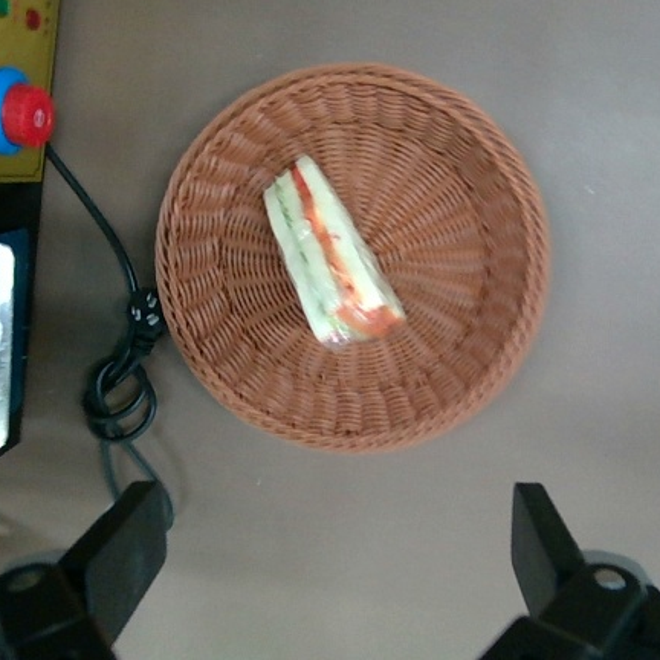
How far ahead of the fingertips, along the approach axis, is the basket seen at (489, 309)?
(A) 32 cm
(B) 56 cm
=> (A) 32 cm
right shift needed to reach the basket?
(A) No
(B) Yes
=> (B) Yes
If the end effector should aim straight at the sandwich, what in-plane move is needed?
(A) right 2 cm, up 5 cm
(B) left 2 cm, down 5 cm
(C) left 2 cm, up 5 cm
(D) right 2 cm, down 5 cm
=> (C) left 2 cm, up 5 cm
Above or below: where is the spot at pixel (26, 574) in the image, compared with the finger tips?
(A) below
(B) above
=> (A) below
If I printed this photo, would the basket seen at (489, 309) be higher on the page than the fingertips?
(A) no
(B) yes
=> (B) yes
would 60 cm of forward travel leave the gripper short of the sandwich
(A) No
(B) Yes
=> (A) No
